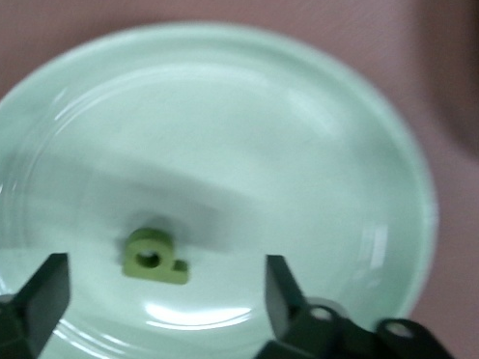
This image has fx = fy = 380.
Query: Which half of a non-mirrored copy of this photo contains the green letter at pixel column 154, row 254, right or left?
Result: Left.
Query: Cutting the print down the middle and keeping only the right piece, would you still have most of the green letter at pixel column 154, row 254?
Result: No.
